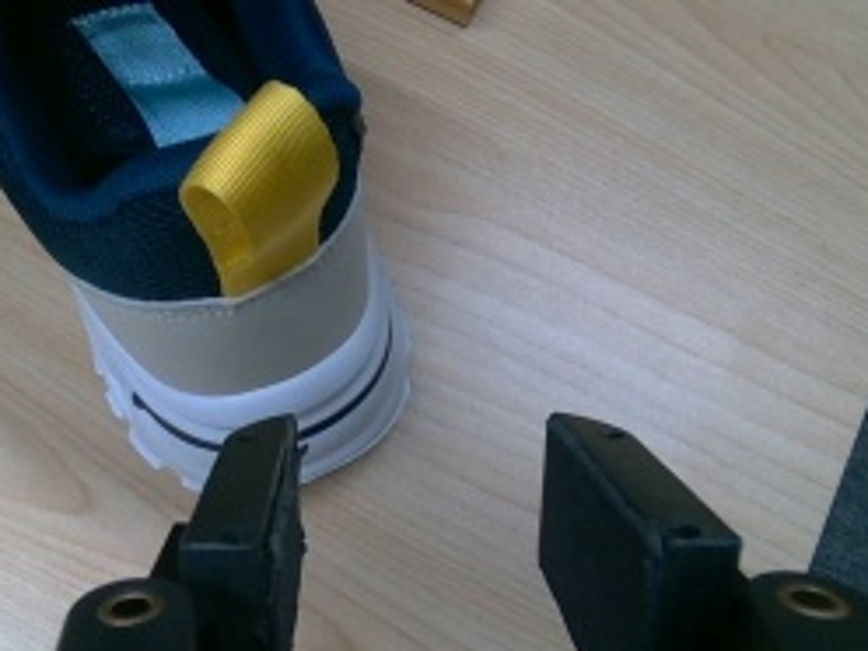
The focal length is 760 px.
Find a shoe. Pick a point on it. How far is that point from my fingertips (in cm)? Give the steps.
Where the fingertips would meet: pixel (419, 464), depth ≈ 11.2 cm
Shoe: pixel (162, 113), depth ≈ 16.5 cm
Forward = object depth - fingertip depth = 16.5 - 11.2 = 5.3 cm
Right of the fingertips ≈ -5.2 cm
Down from the fingertips ≈ -7.3 cm
Distance = √(forward² + right² + down²) = √(5.3² + (-5.2)² + (-7.3)²) = 10.4 cm
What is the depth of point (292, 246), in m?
0.13
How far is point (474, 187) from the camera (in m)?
0.23
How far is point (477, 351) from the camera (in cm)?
22.0
